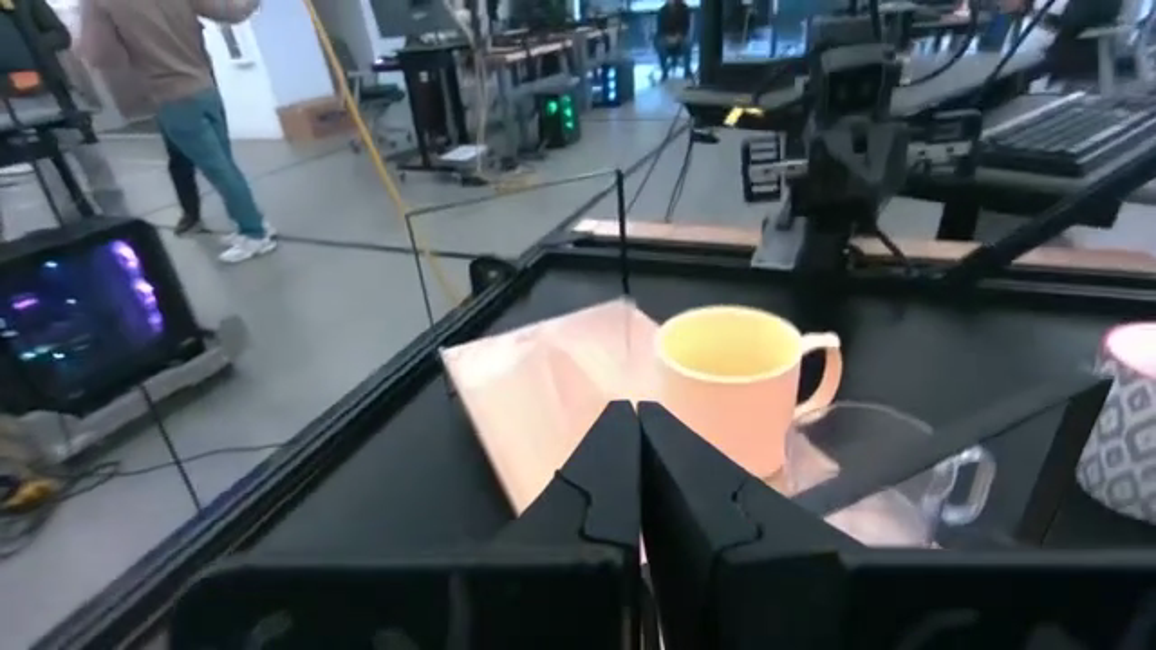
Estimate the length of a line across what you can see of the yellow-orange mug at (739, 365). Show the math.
Physical size ≈ 9.2 cm
Opposite edges: (672, 318), (795, 406)
Size in the image = √((795 - 672)² + (406 - 318)²) = 151 px
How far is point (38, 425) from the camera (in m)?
1.97
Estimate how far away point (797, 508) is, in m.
0.07
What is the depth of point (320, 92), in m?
6.18
